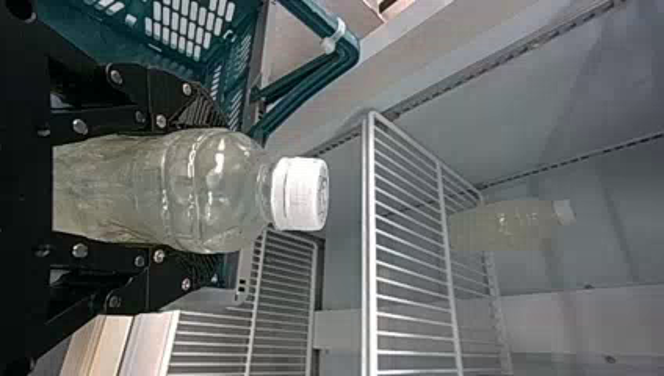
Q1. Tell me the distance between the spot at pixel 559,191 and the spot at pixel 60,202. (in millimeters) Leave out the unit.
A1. 636

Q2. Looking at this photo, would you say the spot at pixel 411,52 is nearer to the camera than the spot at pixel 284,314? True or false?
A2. True.

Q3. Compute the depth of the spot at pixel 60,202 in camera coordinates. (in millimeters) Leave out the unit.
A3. 135

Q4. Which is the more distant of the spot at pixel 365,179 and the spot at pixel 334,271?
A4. spot at pixel 334,271

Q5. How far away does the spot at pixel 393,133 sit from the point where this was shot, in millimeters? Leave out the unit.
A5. 469

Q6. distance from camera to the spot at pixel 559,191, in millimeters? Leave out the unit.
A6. 556

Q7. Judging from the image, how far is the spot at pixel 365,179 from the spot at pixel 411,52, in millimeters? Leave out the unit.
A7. 143

